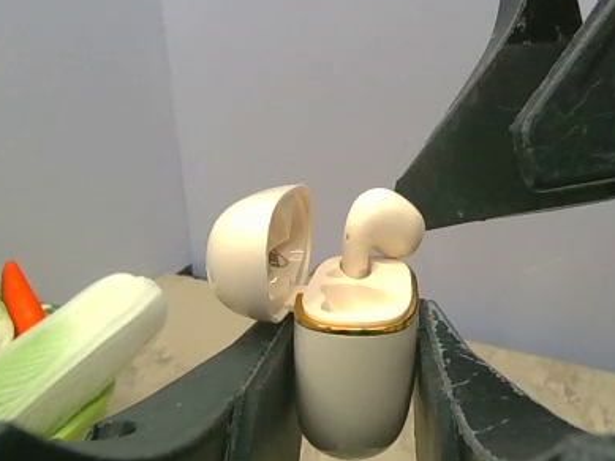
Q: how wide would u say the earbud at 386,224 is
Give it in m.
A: 0.018 meters.
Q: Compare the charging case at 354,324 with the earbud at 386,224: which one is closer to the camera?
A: The charging case.
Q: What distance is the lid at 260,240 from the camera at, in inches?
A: 4.0 inches.
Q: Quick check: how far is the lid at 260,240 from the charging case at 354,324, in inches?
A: 0.8 inches.
